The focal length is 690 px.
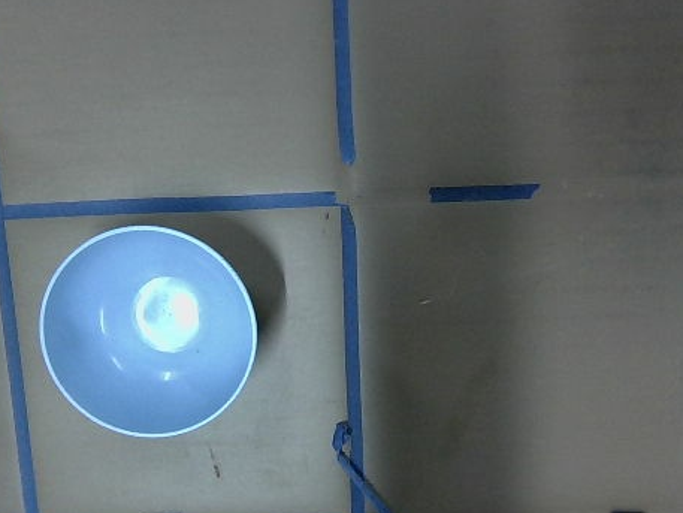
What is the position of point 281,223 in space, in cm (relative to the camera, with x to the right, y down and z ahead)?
(-4.1, -2.2, 47.5)

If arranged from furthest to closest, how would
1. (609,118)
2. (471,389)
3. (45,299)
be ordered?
(471,389) → (609,118) → (45,299)

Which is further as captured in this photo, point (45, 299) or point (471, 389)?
point (471, 389)

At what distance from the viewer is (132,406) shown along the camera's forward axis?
0.459 meters

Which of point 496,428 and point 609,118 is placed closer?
point 609,118

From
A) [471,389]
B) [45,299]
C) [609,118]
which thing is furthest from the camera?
[471,389]

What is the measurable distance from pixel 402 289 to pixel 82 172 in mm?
232

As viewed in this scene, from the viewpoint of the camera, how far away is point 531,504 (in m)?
0.503

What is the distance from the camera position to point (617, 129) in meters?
0.461

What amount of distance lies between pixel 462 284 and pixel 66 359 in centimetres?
26.8

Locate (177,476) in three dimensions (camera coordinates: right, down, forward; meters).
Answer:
(-0.120, 0.161, 0.504)

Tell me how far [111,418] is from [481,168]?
29.4 centimetres

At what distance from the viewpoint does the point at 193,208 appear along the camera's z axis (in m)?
0.474

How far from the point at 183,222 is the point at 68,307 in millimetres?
93

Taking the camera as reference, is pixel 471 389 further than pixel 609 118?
Yes

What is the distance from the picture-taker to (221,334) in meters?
0.476

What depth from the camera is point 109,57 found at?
0.458m

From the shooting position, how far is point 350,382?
0.491 meters

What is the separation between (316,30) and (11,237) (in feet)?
0.823

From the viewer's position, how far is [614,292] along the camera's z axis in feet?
1.567

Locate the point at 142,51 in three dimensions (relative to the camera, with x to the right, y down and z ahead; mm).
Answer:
(-130, -134, 457)

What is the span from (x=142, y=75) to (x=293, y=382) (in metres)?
0.233

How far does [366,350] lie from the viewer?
1.599 feet
